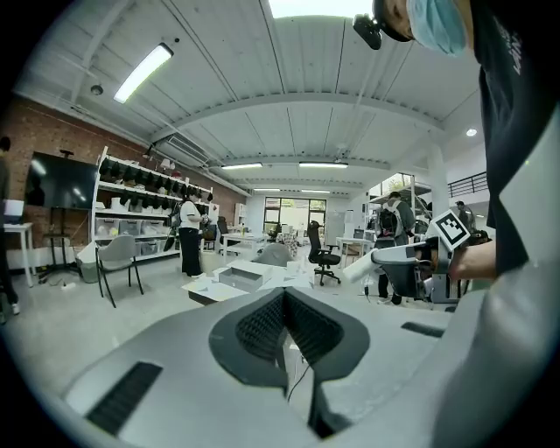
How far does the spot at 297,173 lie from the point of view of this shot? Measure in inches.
Looks like 184.7 inches.
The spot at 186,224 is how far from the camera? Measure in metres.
Looks like 1.983 metres.
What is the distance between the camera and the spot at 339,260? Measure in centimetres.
233.9 centimetres, roughly.
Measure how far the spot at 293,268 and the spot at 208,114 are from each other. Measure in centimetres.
approx 270.4 centimetres
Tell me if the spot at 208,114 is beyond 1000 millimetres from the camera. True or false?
True.
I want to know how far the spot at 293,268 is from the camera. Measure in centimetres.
Close to 96.0 centimetres.
